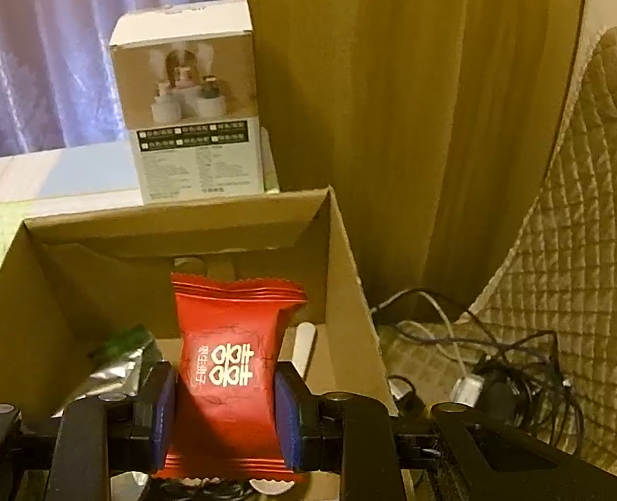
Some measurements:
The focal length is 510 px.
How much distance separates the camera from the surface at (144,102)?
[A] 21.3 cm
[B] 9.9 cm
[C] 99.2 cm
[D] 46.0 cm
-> D
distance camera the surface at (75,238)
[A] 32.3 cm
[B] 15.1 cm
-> A
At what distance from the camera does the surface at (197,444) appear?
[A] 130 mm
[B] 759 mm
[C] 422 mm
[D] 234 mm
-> A
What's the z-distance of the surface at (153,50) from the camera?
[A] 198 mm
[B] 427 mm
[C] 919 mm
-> B
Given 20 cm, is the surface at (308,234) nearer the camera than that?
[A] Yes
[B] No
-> B
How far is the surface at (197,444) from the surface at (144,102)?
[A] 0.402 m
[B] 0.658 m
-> A
